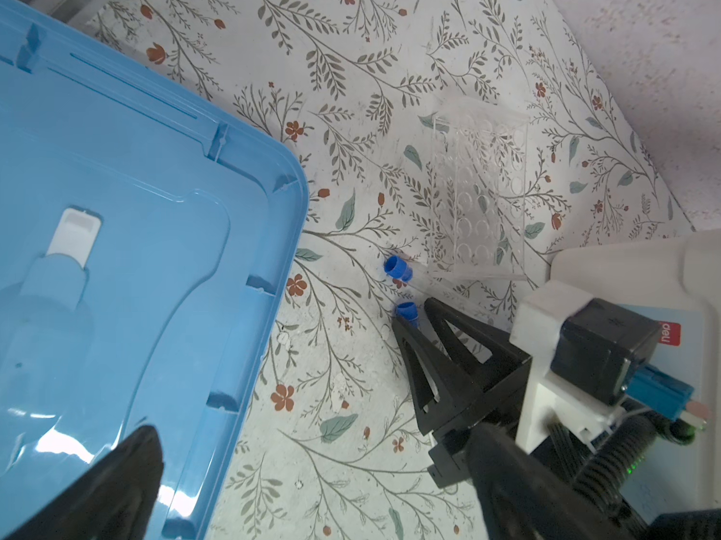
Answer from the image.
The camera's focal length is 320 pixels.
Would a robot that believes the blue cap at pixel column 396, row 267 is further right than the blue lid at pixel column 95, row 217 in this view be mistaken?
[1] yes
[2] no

2

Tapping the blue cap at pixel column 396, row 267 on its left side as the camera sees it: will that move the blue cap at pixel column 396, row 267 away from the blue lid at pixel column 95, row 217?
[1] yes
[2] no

1

